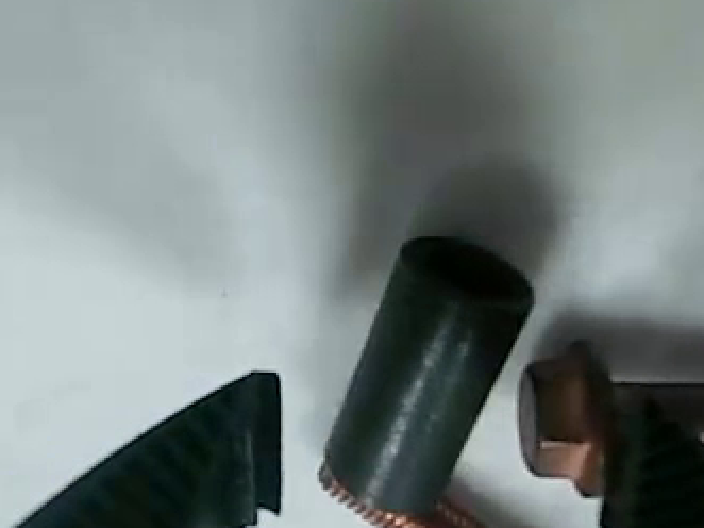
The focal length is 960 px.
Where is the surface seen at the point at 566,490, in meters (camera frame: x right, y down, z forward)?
(0.031, 0.033, 0.140)

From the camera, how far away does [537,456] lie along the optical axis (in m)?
0.121

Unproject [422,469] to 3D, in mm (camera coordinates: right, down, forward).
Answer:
(9, 26, 123)

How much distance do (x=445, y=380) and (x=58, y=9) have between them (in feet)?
0.214

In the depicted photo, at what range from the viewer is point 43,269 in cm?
13.2

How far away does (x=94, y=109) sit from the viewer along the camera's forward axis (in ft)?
0.399

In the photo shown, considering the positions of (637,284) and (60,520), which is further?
(637,284)

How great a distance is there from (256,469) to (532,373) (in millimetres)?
39

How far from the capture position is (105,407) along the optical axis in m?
0.140

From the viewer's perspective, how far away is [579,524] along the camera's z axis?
142 mm

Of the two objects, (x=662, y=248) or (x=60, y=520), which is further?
(x=662, y=248)

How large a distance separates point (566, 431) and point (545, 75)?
4.4 cm

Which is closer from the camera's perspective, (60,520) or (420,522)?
(60,520)

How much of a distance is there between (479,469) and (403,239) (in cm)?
3.8

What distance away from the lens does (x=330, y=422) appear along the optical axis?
138 mm

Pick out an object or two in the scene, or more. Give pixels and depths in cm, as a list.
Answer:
- black tube sleeve (426, 365): 11.6 cm

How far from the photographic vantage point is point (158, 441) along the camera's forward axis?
115 mm

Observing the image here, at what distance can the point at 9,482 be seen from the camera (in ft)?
0.484
